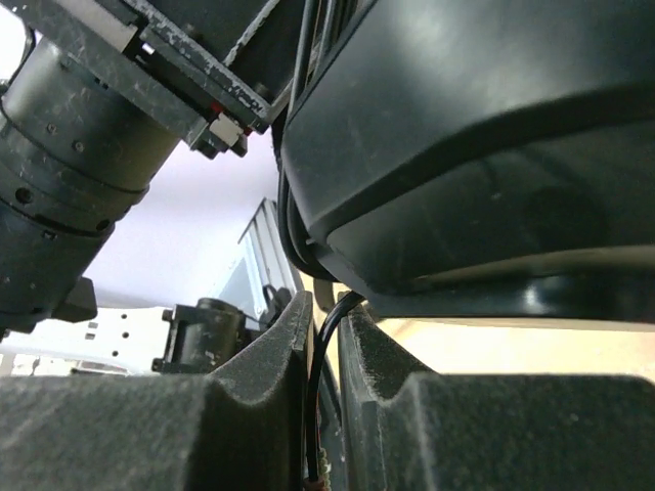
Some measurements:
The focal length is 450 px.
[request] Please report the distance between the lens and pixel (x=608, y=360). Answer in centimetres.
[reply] ~24.5 cm
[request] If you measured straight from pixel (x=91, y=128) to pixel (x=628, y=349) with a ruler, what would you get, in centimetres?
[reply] ~27.7 cm
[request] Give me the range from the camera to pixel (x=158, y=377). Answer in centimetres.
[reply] ~3.5 cm
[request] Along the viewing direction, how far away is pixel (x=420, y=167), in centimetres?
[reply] ~6.6 cm
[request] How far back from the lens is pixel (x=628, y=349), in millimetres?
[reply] ~239 mm
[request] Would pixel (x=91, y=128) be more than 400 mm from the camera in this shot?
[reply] no
